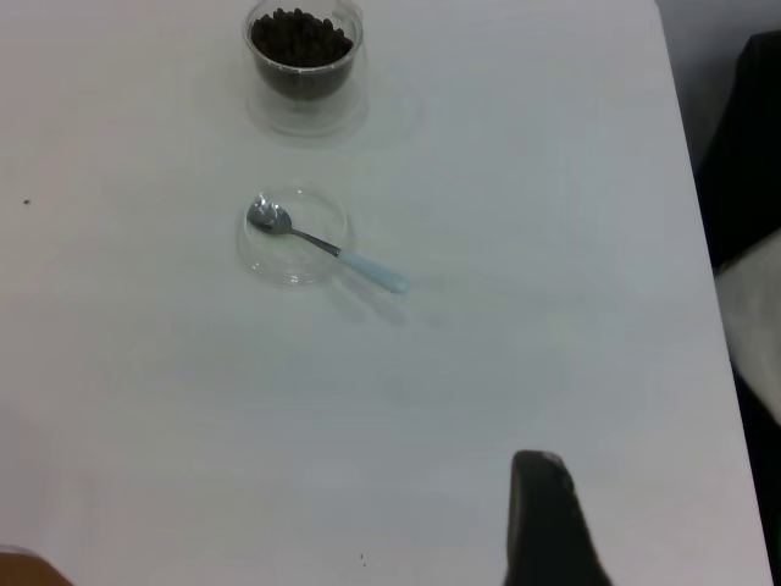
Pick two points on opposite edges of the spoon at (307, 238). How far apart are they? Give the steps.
Real span ≈ 13.0 cm
Edges: (251, 207), (405, 291)
Span in the image = √((405 − 251)² + (291 − 207)²) = 175 px
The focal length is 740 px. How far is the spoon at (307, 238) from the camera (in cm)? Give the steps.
Distance from the camera = focal length × real span / span in the image = 740 × 13.0 / 175 = 55.0 cm
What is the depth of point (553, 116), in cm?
62.7
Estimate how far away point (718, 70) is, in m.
0.917
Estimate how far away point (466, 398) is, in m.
0.492
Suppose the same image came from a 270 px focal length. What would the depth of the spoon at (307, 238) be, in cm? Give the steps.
Distance from the camera = focal length × real span / span in the image = 270 × 13.0 / 175 = 20.1 cm
